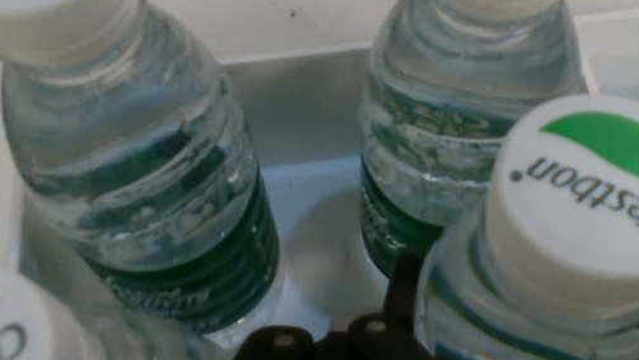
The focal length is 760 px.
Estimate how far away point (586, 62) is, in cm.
26.9
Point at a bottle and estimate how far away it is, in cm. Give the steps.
Position in the image: (129, 139)
Edge pixels: (14, 158), (231, 85)
Size in pixels = sqrt((231 - 14)^2 + (158 - 85)^2) = 229 px
Real size: about 5.4 cm
Distance from the camera = focal length * real size / size in pixels = 760 * 5.4 / 229 = 17.9 cm
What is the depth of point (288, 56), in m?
0.27
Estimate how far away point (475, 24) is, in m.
0.16
